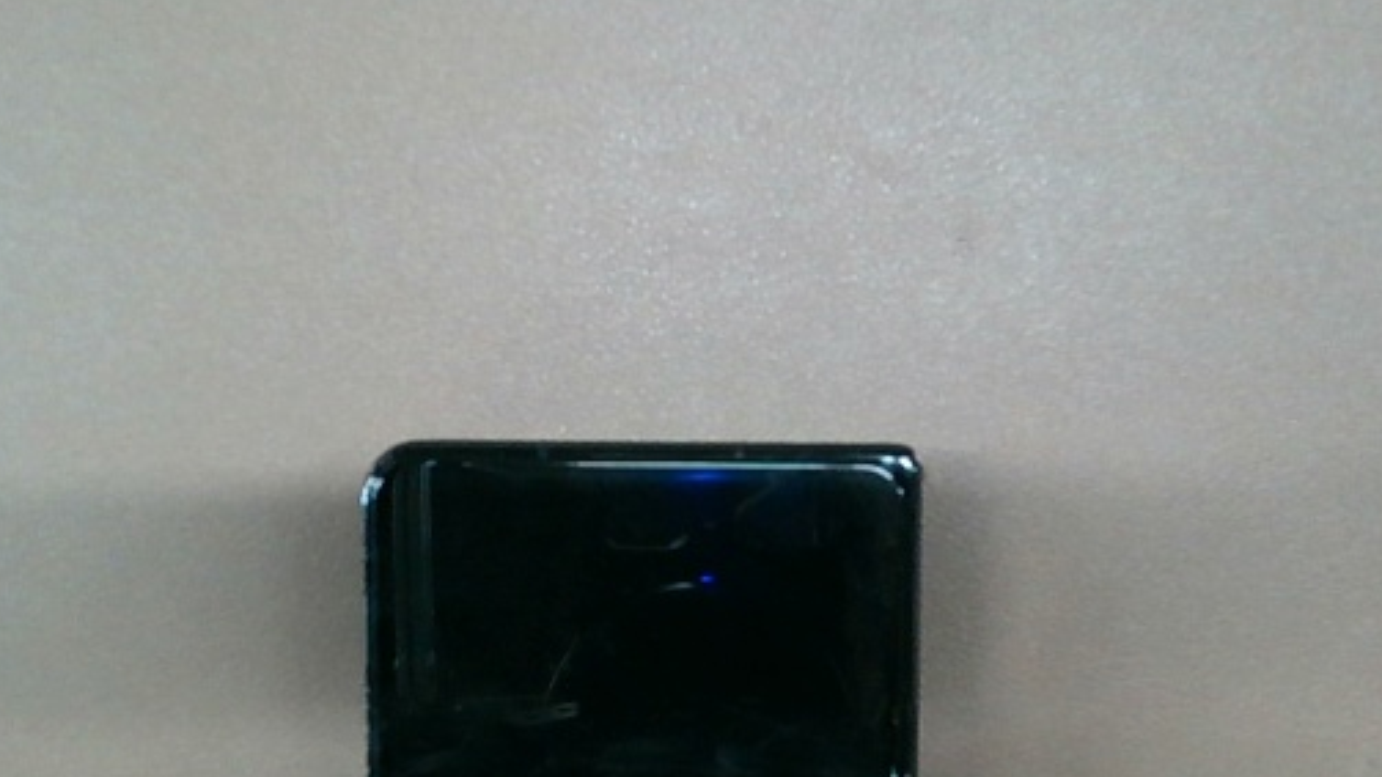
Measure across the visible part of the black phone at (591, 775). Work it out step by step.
Physical span: about 6.8 cm
Edge pixels: (372, 775), (913, 775)
Span in pixels = 913 - 372 = 541 px
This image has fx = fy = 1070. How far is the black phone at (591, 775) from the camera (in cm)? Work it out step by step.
Distance = focal length * physical span / span in pixels = 1070 * 6.8 / 541 = 13.4 cm
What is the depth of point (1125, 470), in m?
0.143
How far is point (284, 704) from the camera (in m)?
0.147
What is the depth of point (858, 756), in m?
0.134
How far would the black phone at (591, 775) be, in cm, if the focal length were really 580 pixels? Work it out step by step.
Distance = focal length * physical span / span in pixels = 580 * 6.8 / 541 = 7.3 cm
